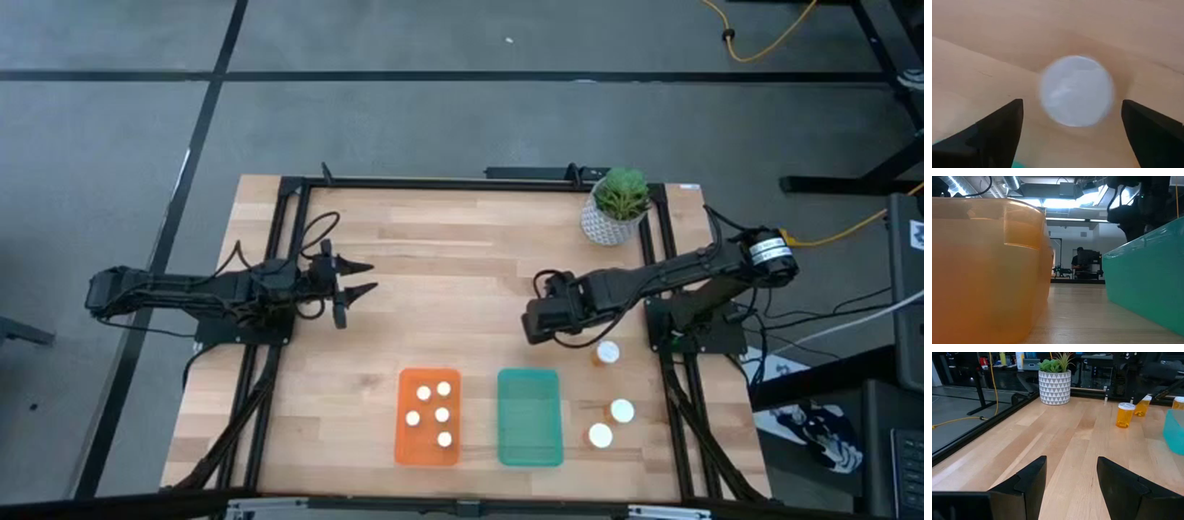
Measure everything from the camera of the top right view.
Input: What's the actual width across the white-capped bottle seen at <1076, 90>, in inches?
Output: 1.8 in or so.
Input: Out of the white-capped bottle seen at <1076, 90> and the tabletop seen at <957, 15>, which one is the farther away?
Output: The tabletop sits farther back.
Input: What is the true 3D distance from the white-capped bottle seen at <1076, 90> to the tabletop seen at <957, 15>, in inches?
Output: They're about 5.7 in apart.
